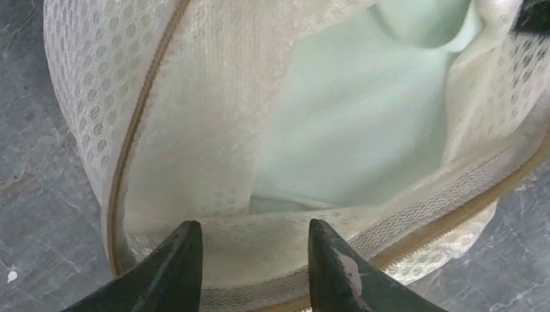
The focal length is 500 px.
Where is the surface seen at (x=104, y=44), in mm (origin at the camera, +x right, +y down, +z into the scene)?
(-45, -29, 129)

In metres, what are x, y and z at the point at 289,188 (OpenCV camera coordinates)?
(0.005, 0.011, 0.164)

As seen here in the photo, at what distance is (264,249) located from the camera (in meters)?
0.154

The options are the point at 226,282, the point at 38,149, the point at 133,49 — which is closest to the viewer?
the point at 133,49

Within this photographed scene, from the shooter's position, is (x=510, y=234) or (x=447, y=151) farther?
(x=510, y=234)

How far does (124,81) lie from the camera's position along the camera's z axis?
0.417ft

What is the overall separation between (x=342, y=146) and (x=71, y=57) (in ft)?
0.281

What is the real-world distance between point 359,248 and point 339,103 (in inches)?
1.79

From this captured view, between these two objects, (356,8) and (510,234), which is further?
(510,234)

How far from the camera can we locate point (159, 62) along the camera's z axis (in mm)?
124

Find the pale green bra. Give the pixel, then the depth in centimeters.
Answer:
(361, 101), 15.7 centimeters

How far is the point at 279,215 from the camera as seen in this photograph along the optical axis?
6.28 inches

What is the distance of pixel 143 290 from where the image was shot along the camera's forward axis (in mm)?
90

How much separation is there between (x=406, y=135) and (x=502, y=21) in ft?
0.140

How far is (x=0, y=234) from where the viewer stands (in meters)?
0.180

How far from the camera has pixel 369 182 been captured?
0.164 metres

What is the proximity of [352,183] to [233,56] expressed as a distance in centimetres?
6.1

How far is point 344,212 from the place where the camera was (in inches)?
6.37
